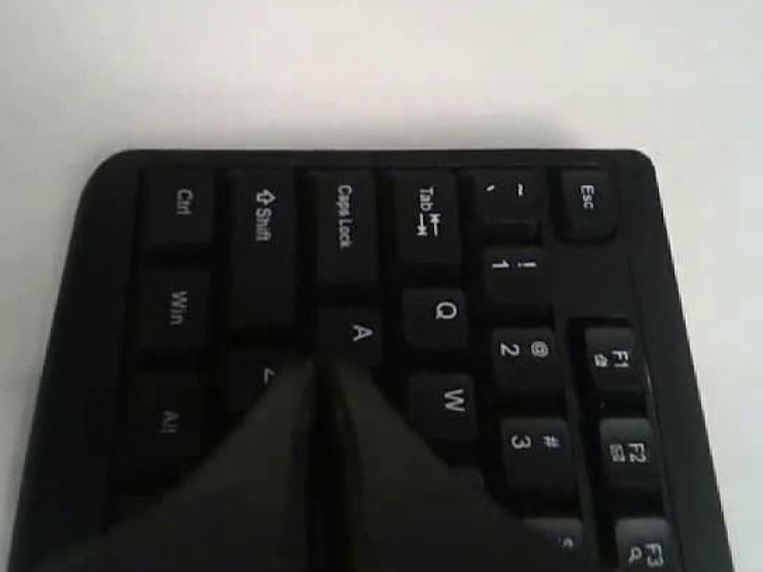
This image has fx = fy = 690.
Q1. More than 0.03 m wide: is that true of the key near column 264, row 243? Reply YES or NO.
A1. NO

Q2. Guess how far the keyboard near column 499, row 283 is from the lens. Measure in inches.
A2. It's roughly 6.1 in from the lens.

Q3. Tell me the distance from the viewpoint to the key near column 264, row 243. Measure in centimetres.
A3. The camera is 15.7 cm from the key near column 264, row 243.

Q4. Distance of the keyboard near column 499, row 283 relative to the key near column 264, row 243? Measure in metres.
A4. My estimate is 0.053 m.

